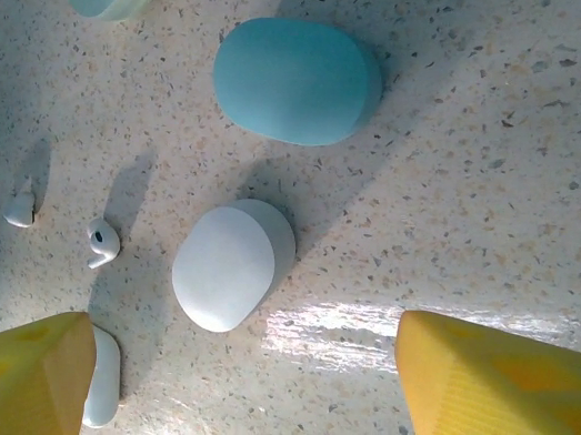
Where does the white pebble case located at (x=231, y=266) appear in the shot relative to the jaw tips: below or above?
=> above
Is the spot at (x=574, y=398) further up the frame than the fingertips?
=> no
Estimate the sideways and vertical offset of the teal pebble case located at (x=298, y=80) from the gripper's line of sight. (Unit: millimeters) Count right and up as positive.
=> +18, +36
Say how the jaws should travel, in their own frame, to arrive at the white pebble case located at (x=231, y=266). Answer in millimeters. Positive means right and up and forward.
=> -4, -35, +67
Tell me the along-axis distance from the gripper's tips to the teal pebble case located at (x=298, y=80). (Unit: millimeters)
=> 74
